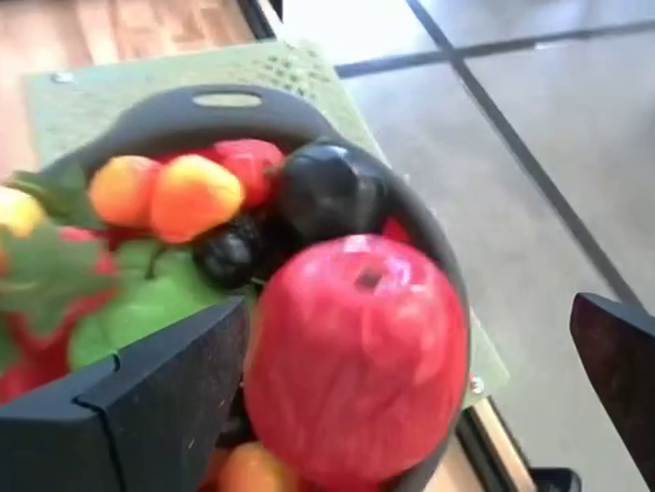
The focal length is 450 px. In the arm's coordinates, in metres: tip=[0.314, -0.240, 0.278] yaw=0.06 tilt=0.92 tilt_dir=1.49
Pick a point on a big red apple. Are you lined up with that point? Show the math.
Big red apple: at (354, 357)
Spot straight below the gripper: (396, 357)
Gap right in the image ≈ -0.012 m
Gap up in the image ≈ 0.000 m
Image right, in the arm's axes = (cos(yaw), sin(yaw)) = (cos(0.06), sin(0.06)) = (0.998, 0.060)
Image up, in the arm's axes = (-sin(yaw), cos(yaw)) = (-0.060, 0.998)
Move = gap right × image right + gap up × image up = -0.012 × (0.998, 0.060) + 0.000 × (-0.060, 0.998) = (-0.012, -0.001) m
Goal = tip + move = (0.314, -0.240) + (-0.012, -0.001) = (0.302, -0.241) m
Length of the move = √((-0.012)² + (-0.001)²) = 0.012 m
Lined up (within 0.02 m)? 0.012 < 0.02, so yes
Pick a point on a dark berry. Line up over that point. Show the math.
Dark berry: at (328, 192)
Spot straight below the gripper: (396, 357)
Gap right in the image ≈ -0.023 m
Gap up in the image ≈ 0.077 m
Image right, in the arm's axes = (cos(yaw), sin(yaw)) = (cos(0.06), sin(0.06)) = (0.998, 0.060)
Image up, in the arm's axes = (-sin(yaw), cos(yaw)) = (-0.060, 0.998)
Move = gap right × image right + gap up × image up = -0.023 × (0.998, 0.060) + 0.077 × (-0.060, 0.998) = (-0.028, 0.075) m
Goal = tip + move = (0.314, -0.240) + (-0.028, 0.075) = (0.286, -0.165) m
Length of the move = √((-0.028)² + 0.075²) = 0.080 m
Already lined up (within 0.02 m)? 0.080 ≥ 0.02, so no
